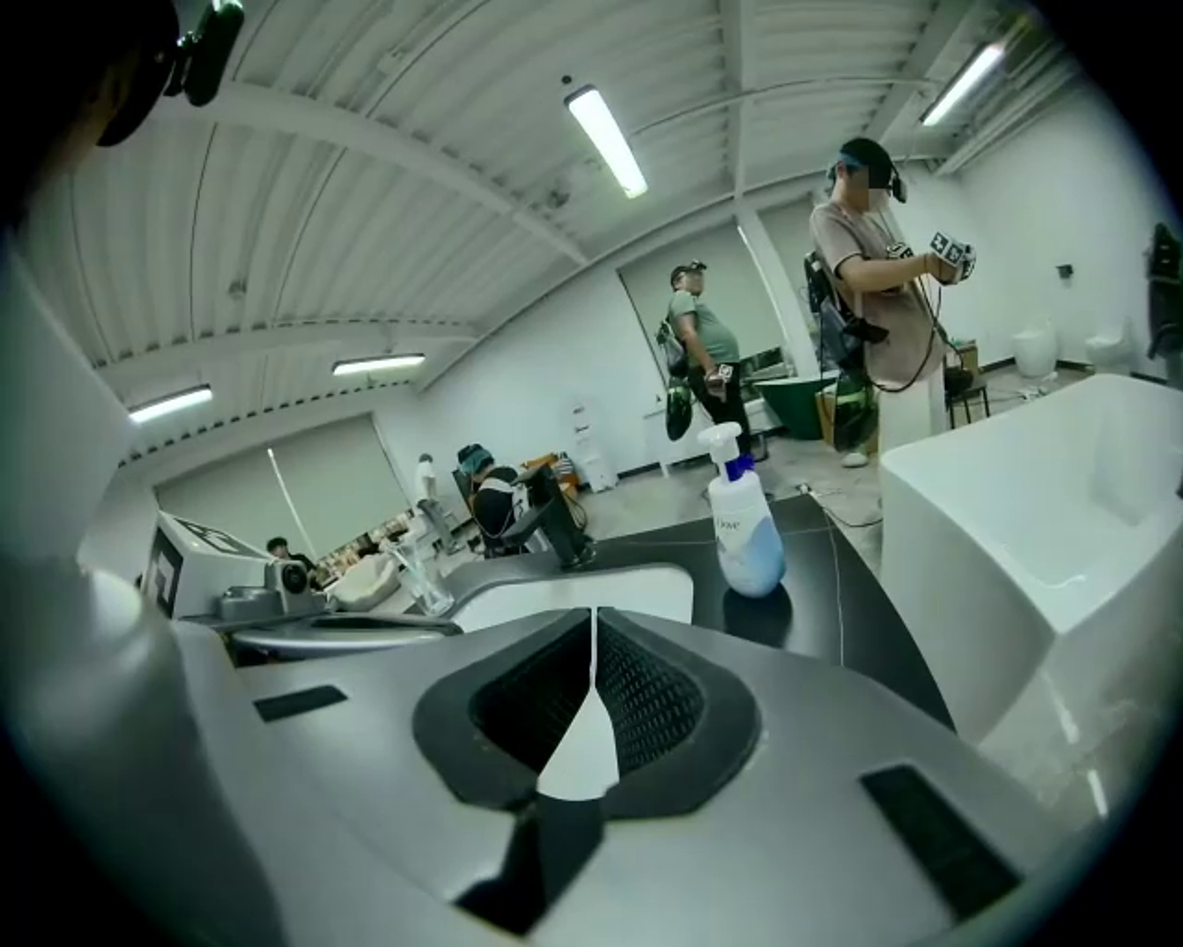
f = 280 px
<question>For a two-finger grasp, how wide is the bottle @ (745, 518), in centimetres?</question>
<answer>4.9 cm</answer>
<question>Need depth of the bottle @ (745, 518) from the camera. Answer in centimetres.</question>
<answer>22.0 cm</answer>
